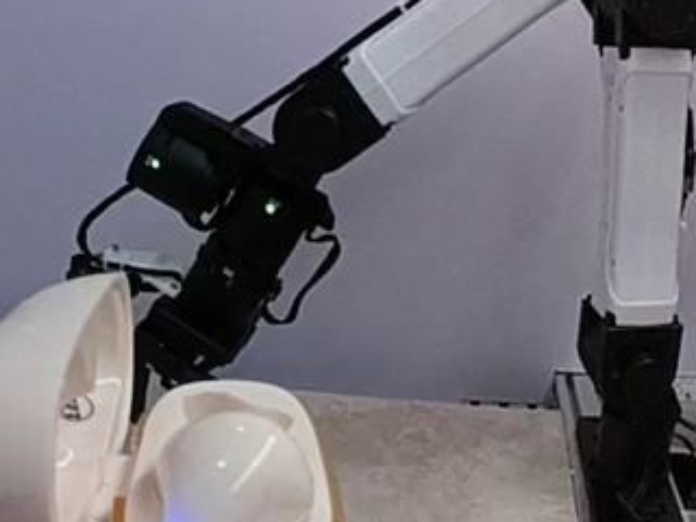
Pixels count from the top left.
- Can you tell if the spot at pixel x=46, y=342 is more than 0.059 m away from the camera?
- Yes
